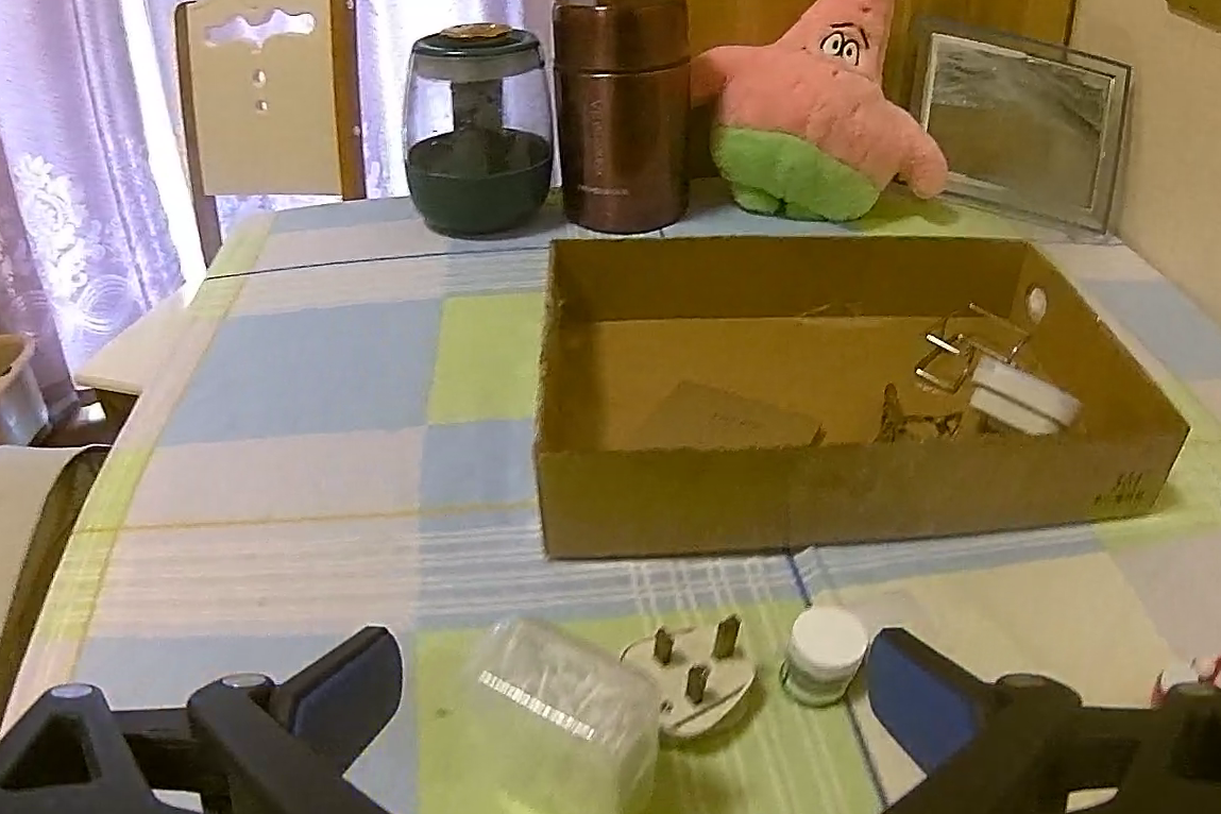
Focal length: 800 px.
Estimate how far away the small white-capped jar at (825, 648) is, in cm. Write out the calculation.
True size ~ 4.1 cm
Edges: (808, 706), (838, 608)
Size in pixels = sqrt((838 - 808)**2 + (706 - 608)**2) = 102 px
Distance = focal length * true size / size in pixels = 800 * 4.1 / 102 = 32.2 cm
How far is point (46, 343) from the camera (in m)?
1.496
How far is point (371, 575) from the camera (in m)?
0.353
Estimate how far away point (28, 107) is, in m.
1.160
